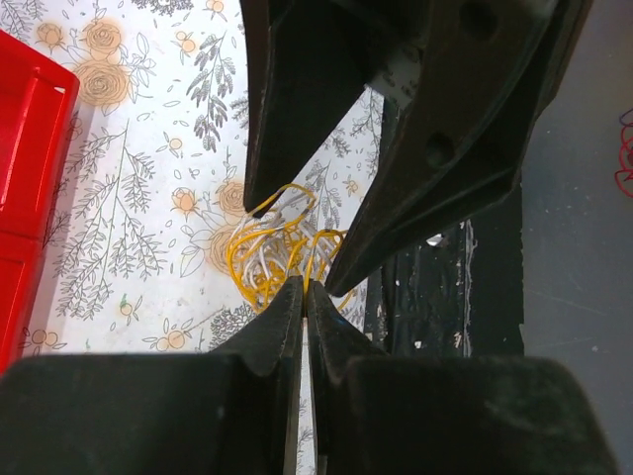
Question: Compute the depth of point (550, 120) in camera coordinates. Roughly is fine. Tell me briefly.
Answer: Approximately 379 mm.

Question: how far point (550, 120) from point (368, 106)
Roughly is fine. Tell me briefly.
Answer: About 189 mm.

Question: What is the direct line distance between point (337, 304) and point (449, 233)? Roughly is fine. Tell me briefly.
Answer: It comes to 119 mm.

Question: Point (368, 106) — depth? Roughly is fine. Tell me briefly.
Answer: Looks like 345 mm.

